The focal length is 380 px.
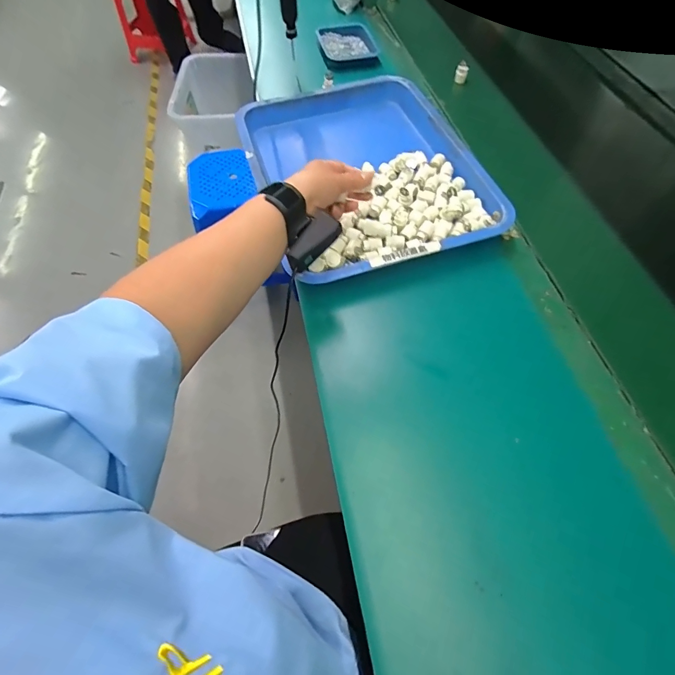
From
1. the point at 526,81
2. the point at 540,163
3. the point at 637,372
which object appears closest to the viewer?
the point at 637,372

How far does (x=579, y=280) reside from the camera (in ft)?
2.254

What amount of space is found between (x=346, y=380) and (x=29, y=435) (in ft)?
1.269

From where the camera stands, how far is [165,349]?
0.295 meters

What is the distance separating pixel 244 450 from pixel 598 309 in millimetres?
975

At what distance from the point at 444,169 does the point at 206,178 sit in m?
0.769

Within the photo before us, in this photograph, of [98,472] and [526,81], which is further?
[526,81]

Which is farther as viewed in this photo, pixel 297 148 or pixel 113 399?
pixel 297 148

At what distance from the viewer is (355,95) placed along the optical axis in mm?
711

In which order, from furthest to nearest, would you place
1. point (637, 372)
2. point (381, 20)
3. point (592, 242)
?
point (381, 20) > point (592, 242) > point (637, 372)

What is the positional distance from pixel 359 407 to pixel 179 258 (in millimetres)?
304

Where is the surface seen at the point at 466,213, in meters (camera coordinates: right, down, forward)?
(0.194, -0.186, 0.566)

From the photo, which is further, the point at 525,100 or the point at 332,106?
the point at 525,100

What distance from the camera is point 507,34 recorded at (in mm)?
1099

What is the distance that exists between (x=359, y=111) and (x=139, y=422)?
69.9 cm

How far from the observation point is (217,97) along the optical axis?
1676mm

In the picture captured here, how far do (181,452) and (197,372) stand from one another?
0.254m

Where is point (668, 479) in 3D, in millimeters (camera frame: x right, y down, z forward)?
(347, 149, 394)

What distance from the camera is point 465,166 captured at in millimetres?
599

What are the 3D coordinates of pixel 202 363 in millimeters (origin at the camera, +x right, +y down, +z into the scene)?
(-446, 87, 1244)

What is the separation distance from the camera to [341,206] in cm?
49.1

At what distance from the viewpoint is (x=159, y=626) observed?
7.02 inches

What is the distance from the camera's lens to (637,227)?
208.6 cm
